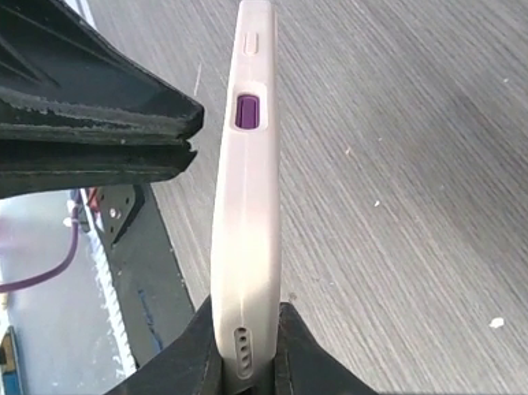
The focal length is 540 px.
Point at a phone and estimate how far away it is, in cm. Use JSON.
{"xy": [245, 254], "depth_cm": 8.9}
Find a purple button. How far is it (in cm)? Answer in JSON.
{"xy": [248, 118], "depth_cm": 12.3}
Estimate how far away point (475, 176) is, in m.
0.22
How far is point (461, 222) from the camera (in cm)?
22.3
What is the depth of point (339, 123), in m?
0.28
